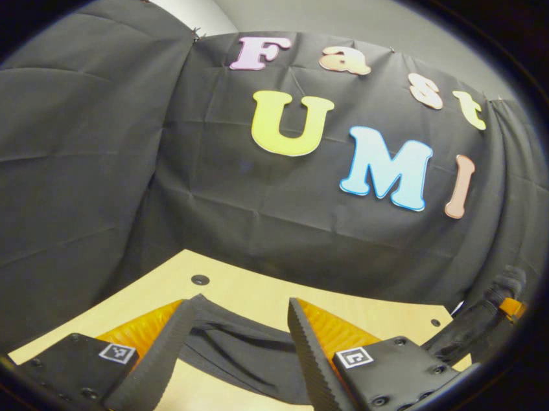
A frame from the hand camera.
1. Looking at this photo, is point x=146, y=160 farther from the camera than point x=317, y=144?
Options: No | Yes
Yes
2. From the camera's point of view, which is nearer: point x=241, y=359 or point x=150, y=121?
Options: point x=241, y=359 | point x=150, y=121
point x=241, y=359
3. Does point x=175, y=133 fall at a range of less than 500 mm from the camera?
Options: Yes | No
No
